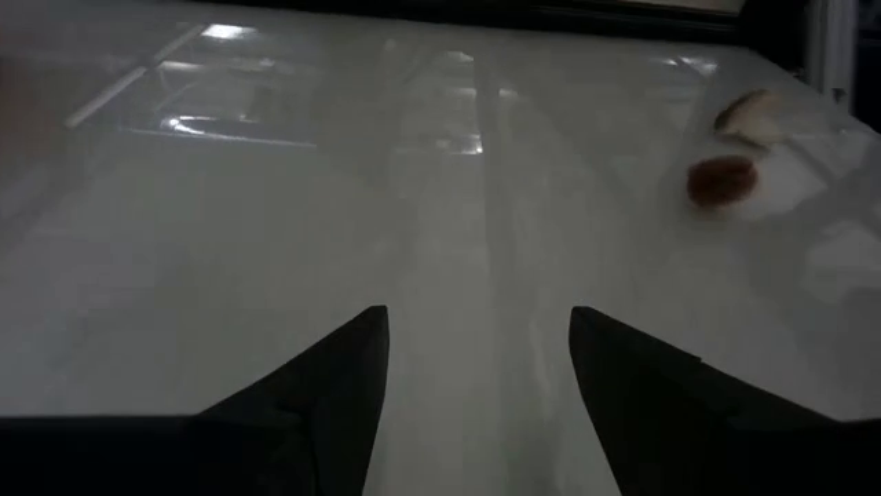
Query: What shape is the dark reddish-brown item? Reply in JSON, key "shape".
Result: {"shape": "oval"}
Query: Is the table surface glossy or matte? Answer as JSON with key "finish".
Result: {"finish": "glossy"}
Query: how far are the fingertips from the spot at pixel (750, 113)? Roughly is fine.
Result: 23 centimeters.
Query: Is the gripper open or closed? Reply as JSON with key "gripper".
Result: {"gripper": "open"}
